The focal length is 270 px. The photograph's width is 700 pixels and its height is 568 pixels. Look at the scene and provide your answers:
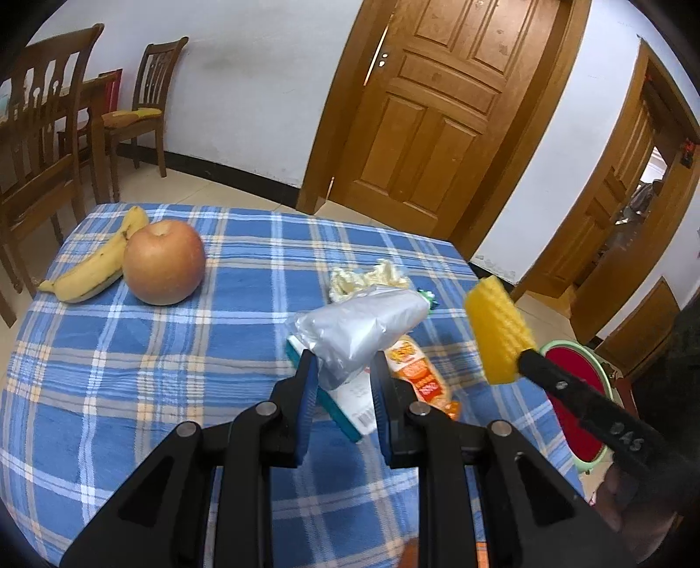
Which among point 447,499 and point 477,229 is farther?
point 477,229

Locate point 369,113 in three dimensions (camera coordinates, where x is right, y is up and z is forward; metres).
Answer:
(0.124, 0.945, 1.218)

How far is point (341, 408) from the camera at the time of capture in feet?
0.528

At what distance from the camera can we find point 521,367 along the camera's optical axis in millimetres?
145

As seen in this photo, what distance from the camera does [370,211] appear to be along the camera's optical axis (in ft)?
5.160

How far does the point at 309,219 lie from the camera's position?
0.341m

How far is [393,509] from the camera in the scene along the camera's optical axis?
13.3 cm

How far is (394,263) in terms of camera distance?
1.092 ft

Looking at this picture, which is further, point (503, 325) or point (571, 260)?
point (571, 260)

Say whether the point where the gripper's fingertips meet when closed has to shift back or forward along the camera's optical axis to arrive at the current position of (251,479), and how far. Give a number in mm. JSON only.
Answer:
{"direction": "back", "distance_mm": 82}

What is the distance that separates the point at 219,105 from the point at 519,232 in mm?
1751

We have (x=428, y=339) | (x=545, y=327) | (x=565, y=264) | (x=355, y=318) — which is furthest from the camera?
(x=565, y=264)

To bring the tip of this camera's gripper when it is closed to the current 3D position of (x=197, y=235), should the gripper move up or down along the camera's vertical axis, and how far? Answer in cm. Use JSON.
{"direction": "up", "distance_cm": 7.8}

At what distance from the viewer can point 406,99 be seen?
112.1 centimetres

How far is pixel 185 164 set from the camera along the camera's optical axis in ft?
4.534

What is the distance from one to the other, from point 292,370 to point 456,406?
0.442ft

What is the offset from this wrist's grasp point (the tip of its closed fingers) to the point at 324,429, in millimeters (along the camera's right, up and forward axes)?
(-15, -61, 34)

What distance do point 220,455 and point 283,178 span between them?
1466mm

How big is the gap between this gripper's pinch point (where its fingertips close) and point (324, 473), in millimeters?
84

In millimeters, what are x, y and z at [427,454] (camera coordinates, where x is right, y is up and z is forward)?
(21, -43, 58)

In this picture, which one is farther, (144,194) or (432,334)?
(144,194)

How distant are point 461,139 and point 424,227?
580mm

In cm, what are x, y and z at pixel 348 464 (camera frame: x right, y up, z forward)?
(0.1, -11.6, 15.1)

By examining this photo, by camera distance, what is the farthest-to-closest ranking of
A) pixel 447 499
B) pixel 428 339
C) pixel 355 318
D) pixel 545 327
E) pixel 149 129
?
pixel 545 327
pixel 149 129
pixel 428 339
pixel 355 318
pixel 447 499

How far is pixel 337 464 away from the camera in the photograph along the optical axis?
0.149 m

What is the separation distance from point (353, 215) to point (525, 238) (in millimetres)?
996

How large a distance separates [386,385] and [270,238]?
243mm
